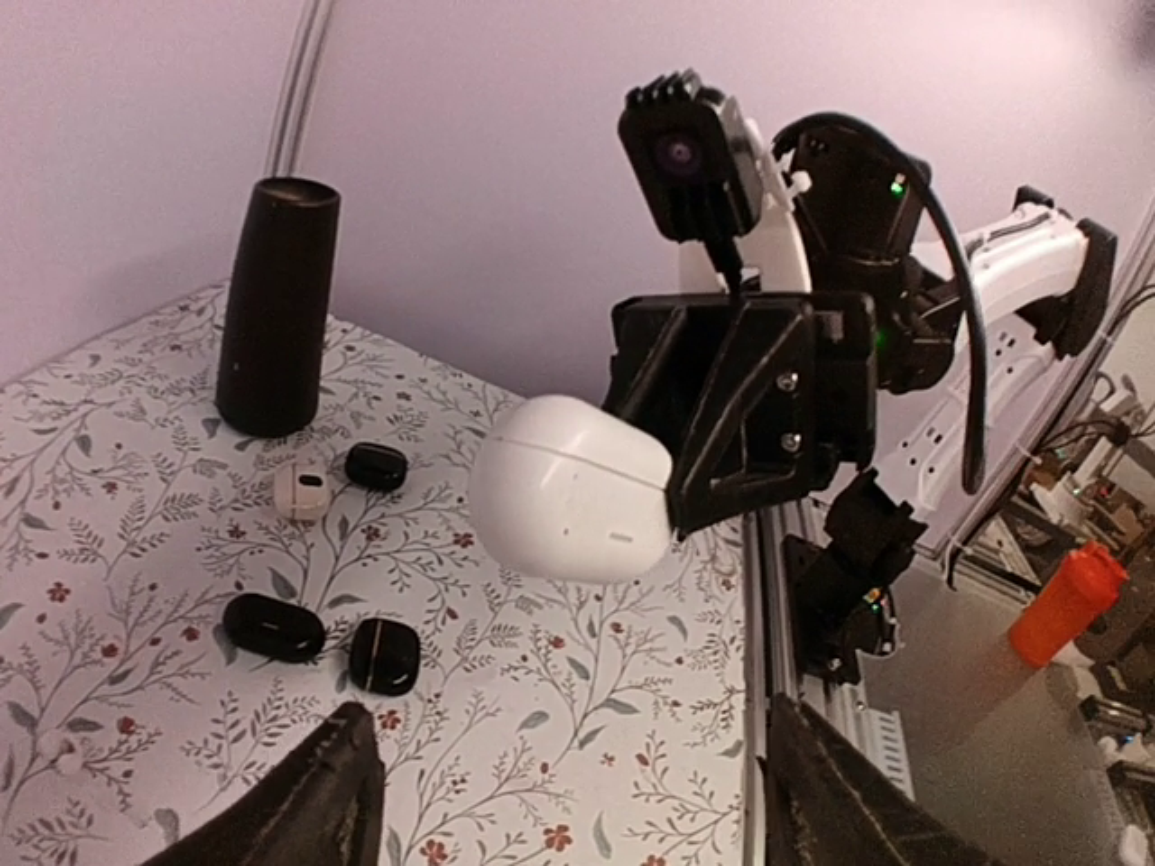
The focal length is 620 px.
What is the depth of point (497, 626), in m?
0.427
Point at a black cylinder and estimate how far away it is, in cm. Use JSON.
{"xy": [282, 271], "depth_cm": 42.5}
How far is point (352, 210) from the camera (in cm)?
71.4
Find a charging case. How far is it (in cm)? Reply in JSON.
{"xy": [567, 482], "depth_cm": 12.2}
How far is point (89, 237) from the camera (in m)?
0.449
